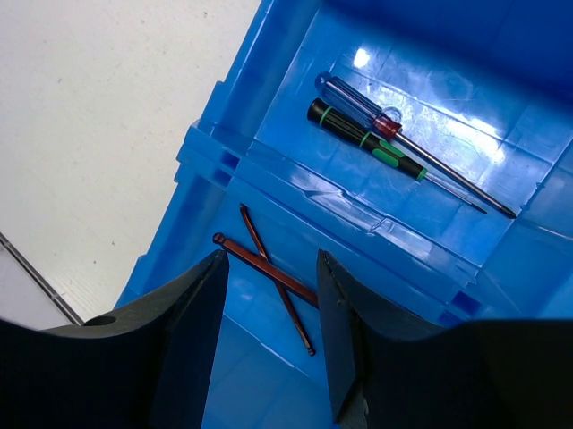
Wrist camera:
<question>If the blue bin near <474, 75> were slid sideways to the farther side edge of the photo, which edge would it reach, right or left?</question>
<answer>left</answer>
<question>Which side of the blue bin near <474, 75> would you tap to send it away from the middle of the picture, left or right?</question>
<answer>left</answer>
